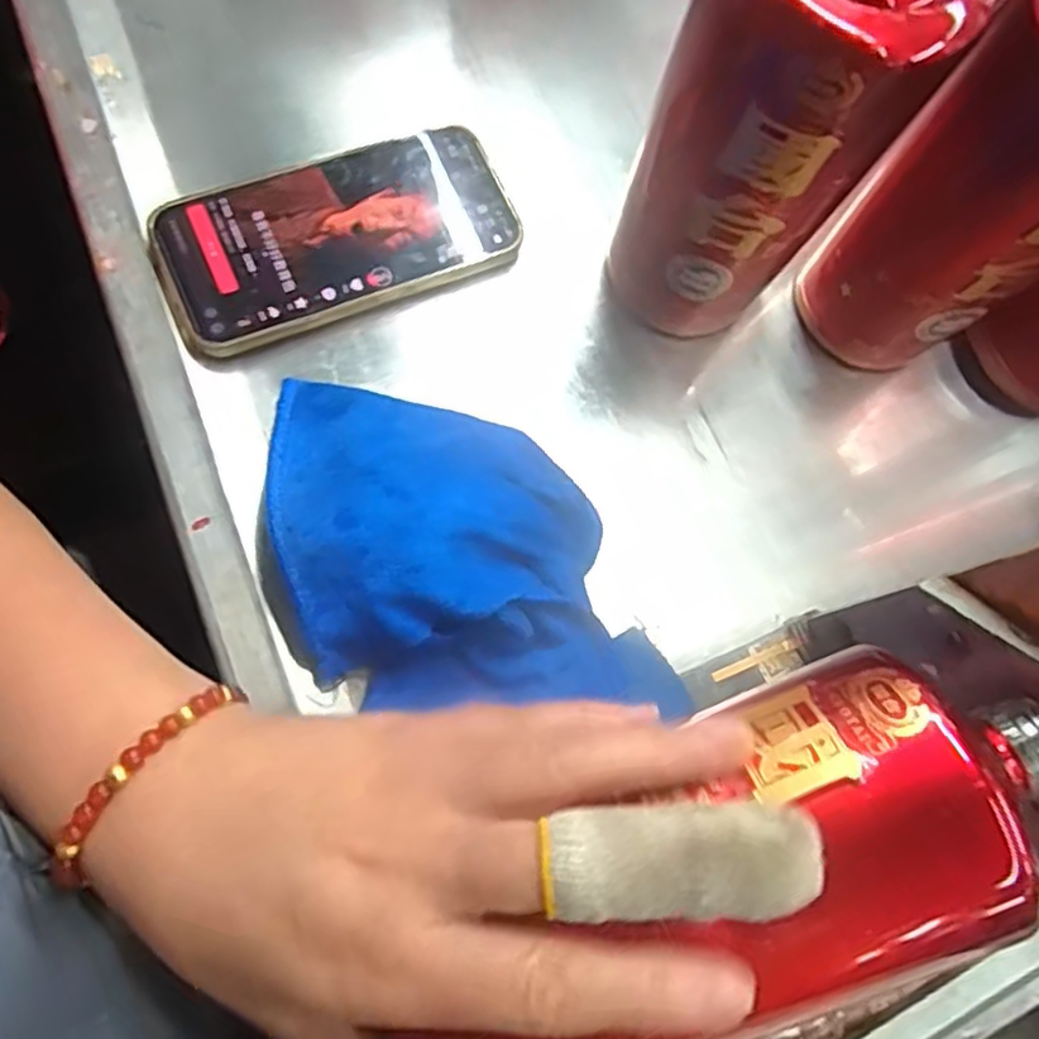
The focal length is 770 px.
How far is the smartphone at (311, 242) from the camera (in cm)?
35.4
